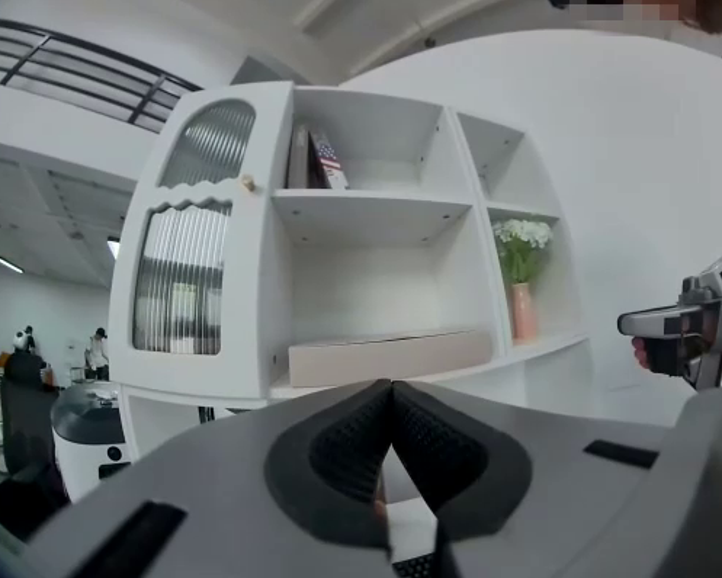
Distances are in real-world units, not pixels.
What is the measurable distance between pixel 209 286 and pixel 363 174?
0.548m

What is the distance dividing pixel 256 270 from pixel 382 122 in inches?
20.54

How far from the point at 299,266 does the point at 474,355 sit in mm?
459

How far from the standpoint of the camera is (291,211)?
1.319 ft

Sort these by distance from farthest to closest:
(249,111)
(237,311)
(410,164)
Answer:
(410,164), (249,111), (237,311)

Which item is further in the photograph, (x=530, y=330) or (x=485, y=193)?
(x=485, y=193)

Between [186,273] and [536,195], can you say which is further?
[536,195]

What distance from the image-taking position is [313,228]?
48.0cm

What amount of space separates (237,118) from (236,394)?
1.734 ft

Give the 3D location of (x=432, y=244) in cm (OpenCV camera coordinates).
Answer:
(19.9, -12.4, 58.2)

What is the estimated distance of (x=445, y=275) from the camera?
525mm

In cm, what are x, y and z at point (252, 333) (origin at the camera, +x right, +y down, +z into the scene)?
(-15.4, 6.3, 29.6)

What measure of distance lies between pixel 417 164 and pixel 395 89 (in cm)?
127.9

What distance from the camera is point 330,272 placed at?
579 mm

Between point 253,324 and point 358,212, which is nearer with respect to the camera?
point 253,324

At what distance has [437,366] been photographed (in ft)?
1.086

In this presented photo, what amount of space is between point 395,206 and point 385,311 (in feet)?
0.917

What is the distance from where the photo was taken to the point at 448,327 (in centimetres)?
52.2

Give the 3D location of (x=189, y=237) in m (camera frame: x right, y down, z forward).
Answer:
(-0.293, -0.081, 0.321)

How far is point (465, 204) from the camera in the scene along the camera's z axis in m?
0.387

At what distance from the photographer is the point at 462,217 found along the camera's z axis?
0.427 m

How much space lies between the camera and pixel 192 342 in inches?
11.66

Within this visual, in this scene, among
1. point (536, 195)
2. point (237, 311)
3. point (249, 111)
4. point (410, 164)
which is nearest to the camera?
point (237, 311)
